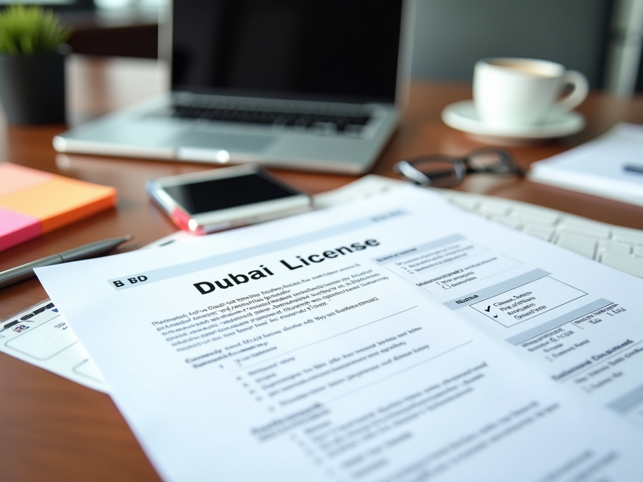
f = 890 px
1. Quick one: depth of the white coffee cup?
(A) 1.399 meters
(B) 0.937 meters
(B) 0.937 meters
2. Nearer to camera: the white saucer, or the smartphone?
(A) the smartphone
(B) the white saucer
(A) the smartphone
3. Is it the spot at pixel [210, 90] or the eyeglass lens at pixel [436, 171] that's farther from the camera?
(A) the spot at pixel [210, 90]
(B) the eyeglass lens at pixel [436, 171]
(A) the spot at pixel [210, 90]
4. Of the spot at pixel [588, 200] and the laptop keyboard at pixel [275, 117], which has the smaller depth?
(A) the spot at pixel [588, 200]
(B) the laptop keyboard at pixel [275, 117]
(A) the spot at pixel [588, 200]
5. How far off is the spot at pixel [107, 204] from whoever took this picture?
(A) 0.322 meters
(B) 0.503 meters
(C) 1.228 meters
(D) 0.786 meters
(D) 0.786 meters
